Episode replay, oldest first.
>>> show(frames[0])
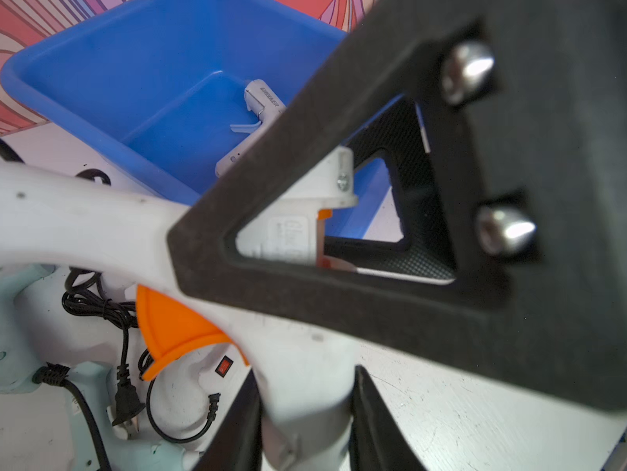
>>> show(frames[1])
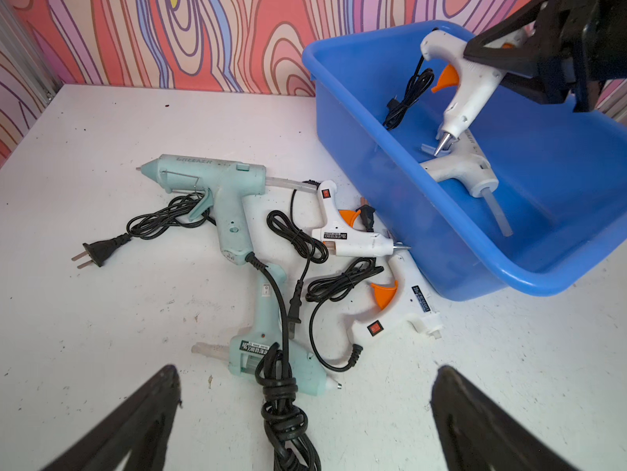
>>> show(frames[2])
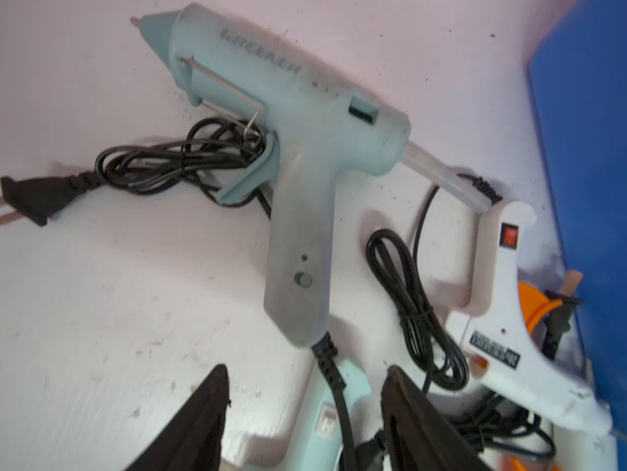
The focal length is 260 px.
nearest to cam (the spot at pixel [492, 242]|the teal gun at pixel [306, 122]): The teal gun at pixel [306, 122]
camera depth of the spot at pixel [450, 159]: 197 millimetres
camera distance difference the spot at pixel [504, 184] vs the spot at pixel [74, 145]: 36 millimetres
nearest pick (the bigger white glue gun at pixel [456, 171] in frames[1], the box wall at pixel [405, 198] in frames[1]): The box wall
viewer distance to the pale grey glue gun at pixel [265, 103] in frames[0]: 399 millimetres
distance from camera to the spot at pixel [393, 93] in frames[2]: 196 millimetres
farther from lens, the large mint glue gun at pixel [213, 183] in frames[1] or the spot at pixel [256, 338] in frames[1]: The large mint glue gun at pixel [213, 183] in frames[1]
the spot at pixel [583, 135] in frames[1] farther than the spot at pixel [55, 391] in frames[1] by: 130 millimetres
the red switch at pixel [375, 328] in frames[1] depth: 279 millimetres
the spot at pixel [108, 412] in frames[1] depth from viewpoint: 236 millimetres
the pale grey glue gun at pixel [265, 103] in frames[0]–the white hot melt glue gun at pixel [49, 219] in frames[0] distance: 389 millimetres
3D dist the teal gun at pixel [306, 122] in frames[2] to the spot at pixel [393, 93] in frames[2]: 96 millimetres
